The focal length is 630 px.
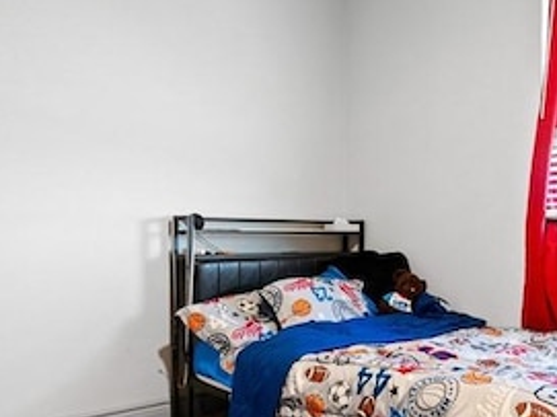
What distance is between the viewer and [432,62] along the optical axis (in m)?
3.86

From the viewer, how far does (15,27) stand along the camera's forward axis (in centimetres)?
282

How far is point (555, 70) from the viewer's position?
10.6 feet

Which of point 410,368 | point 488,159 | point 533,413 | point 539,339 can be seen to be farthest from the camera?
point 488,159

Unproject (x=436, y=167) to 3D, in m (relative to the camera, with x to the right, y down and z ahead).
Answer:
(0.90, -0.22, 3.80)

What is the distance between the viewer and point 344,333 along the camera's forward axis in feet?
9.03

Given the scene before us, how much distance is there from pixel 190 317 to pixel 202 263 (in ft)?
1.11

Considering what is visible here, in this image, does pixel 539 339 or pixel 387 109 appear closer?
pixel 539 339

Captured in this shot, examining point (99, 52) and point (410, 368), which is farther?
point (99, 52)

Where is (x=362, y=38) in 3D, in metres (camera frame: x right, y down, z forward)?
(0.53, -1.09, 4.29)

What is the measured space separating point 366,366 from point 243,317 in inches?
35.0

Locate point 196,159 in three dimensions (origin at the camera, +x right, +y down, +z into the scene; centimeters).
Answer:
(-46, -26, 351)

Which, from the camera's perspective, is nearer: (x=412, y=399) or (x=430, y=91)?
(x=412, y=399)

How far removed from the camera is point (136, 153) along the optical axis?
3.23 m

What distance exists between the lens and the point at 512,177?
344 centimetres

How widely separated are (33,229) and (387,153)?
2.23 m

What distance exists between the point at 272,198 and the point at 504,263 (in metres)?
1.36

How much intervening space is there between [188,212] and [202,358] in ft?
2.67

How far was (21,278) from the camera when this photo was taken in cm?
277

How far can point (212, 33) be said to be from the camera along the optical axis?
362cm

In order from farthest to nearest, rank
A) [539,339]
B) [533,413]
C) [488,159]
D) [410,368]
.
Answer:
1. [488,159]
2. [539,339]
3. [410,368]
4. [533,413]

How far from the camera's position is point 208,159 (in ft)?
11.7

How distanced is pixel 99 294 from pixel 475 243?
205 centimetres
